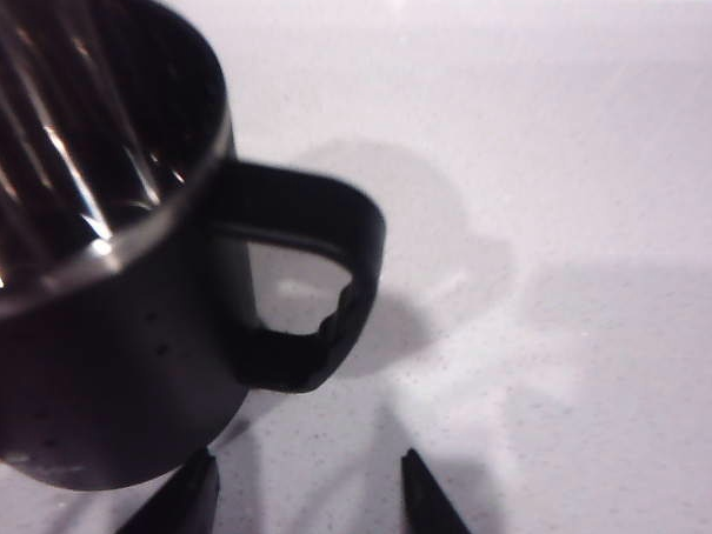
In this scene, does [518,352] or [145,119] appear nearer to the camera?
[145,119]

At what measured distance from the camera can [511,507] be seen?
166 mm

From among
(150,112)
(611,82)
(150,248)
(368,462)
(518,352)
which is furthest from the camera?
(611,82)

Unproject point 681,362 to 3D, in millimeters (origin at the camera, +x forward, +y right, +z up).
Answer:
(199, 121, -36)

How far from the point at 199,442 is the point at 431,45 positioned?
0.243 metres

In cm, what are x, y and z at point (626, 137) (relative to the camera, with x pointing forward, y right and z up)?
(27.0, 13.7, 6.6)

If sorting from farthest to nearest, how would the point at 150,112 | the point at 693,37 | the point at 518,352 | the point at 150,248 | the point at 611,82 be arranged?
the point at 693,37 > the point at 611,82 > the point at 518,352 > the point at 150,112 > the point at 150,248

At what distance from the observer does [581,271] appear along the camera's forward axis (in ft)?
0.720

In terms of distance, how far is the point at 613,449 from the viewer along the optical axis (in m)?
0.178

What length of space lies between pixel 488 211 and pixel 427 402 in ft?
0.309

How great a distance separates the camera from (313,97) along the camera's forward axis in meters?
0.268

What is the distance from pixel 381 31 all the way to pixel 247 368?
0.229 m

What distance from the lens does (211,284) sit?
0.351 ft

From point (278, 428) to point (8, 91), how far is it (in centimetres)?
12.0

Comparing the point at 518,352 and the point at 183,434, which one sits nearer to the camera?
the point at 183,434

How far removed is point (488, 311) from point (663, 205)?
10.8cm

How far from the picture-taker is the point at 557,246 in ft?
0.741

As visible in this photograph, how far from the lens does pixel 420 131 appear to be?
10.25 inches

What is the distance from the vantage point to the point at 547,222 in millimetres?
233

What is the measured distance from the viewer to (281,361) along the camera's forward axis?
153 millimetres

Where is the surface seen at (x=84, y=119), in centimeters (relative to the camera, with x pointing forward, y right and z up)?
(13.9, -7.0, 3.8)

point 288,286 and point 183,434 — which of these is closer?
point 183,434

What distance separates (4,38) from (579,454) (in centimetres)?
19.8
